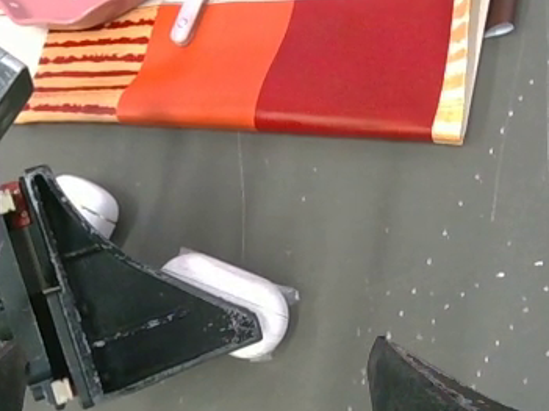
I need to know: is the spot at pixel (232,175) nearer the camera than the spot at pixel (72,239) is? Return JSON.
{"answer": false}
Need depth of the spot at pixel (7,114) from the camera. Measure in cm. Return JSON.
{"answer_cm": 26.0}
Relative to the camera, is the spot at pixel (7,358) farther off than the spot at pixel (107,328)? Return JSON.
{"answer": false}
What's the depth of the spot at pixel (495,289) in this frame (cm)? Return JSON.
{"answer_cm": 27.8}
So is the spot at pixel (2,324) further from the camera than 50 cm, would you say? Return JSON.
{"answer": false}
